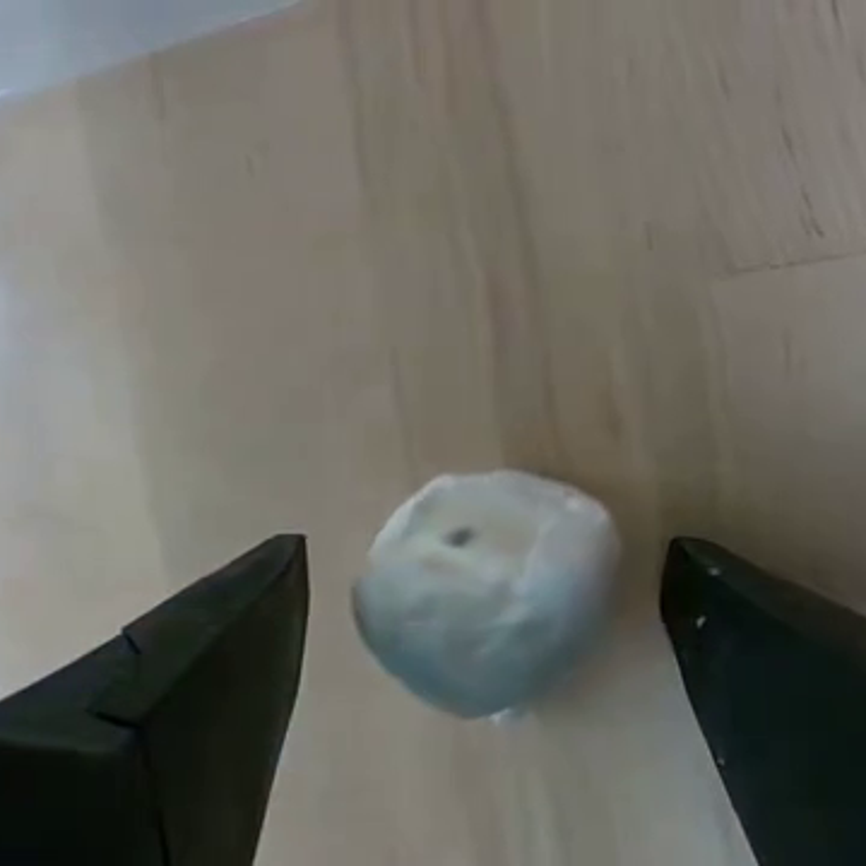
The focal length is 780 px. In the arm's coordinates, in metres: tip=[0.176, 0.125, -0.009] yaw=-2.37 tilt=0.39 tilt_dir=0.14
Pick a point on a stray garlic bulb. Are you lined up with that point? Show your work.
Stray garlic bulb: at (489, 590)
Going straight down, the gripper lands at: (501, 575)
Error right in the picture ~ 0.001 m
Error up in the picture ~ 0.001 m
Picture right, in the arm's axes = (cos(yaw), sin(yaw)) = (cos(-2.37), sin(-2.37)) = (-0.717, -0.697)
Picture up, in the arm's axes = (-sin(yaw), cos(yaw)) = (0.697, -0.717)
Move = error right * picture right + error up * picture up = 0.001 * (-0.717, -0.697) + 0.001 * (0.697, -0.717) = (0.000, -0.001) m
New position = tip + move = (0.176, 0.125) + (0.000, -0.001) = (0.176, 0.124) m
Length of the move = sqrt(0.000**2 + (-0.001)**2) = 0.001 m
Lined up (within 0.02 m)? 0.001 < 0.02, so yes
